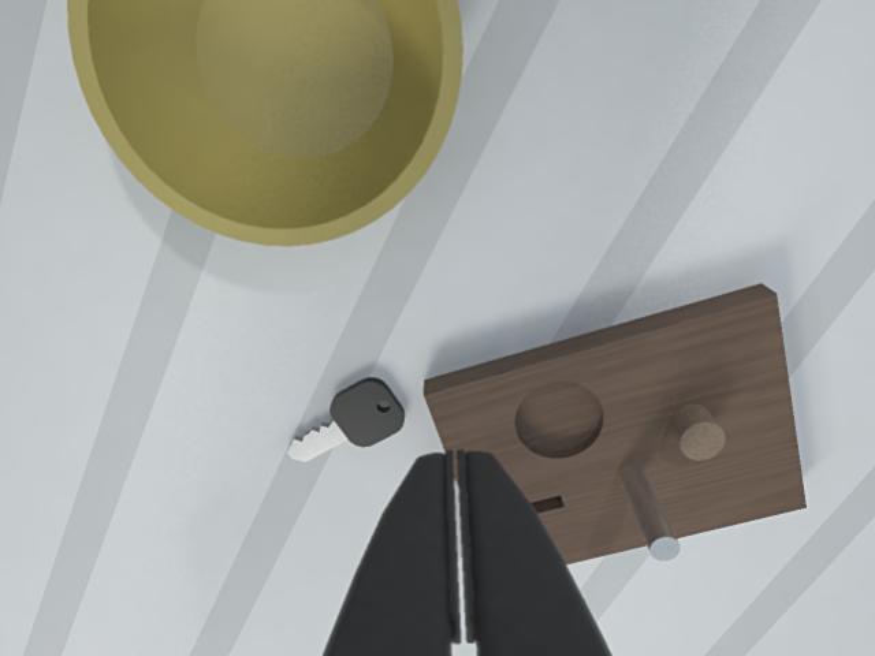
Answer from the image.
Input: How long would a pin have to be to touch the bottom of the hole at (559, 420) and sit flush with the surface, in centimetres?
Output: 0.4 centimeters
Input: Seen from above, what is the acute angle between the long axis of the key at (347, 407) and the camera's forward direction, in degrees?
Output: 56 degrees
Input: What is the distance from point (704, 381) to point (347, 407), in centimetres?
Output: 10.1 centimeters
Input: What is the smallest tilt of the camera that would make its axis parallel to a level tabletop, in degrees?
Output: 68 degrees
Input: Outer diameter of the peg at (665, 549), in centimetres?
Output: 0.7 centimeters
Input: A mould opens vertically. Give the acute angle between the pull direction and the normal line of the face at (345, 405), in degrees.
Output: 0 degrees
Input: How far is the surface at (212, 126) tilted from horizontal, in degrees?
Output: 49 degrees
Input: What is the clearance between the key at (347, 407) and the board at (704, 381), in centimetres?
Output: 0.9 centimeters
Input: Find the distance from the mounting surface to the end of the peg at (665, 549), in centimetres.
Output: 3.3 centimeters
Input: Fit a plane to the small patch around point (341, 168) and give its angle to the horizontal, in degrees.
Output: 51 degrees
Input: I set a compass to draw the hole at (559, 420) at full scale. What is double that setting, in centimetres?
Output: 2.5 centimeters
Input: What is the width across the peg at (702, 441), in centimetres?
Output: 1.2 centimeters
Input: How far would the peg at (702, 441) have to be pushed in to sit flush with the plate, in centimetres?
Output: 1.0 centimeters
